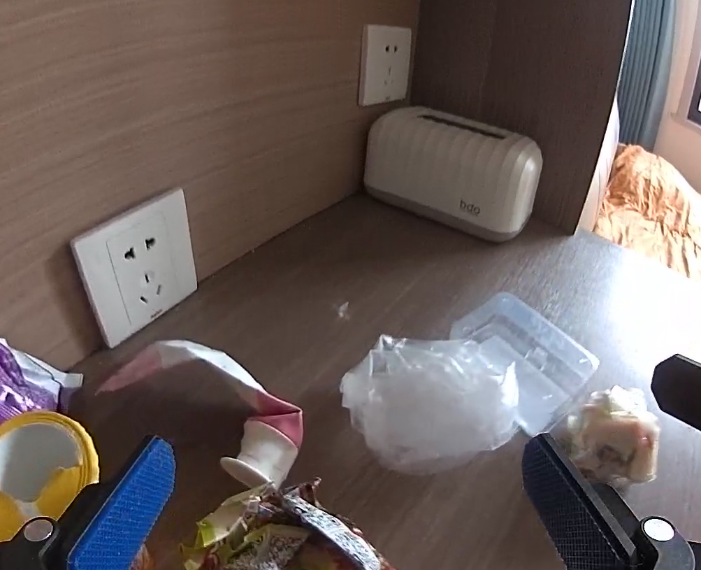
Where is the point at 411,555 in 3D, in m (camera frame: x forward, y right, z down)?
(0.169, 0.029, 0.124)

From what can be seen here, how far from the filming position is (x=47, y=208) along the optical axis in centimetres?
19.4

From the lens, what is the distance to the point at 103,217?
231 millimetres

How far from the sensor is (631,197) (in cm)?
128.0

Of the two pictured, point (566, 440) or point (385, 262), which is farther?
point (385, 262)

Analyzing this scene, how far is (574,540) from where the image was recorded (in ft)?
0.23

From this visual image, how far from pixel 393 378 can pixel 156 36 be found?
0.24m

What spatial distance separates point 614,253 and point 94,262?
1.622 feet

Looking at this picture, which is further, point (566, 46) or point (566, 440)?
point (566, 46)

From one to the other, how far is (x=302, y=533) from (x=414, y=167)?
35.2cm

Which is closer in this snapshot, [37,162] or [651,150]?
[37,162]

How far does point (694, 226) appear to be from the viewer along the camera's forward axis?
1.20 meters

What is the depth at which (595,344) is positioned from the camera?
0.30 metres

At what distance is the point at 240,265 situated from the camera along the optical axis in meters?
0.35

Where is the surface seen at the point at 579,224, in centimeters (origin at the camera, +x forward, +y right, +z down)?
(44.9, 26.7, -7.5)

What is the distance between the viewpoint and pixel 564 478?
0.08 meters

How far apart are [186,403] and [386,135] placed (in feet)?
1.02
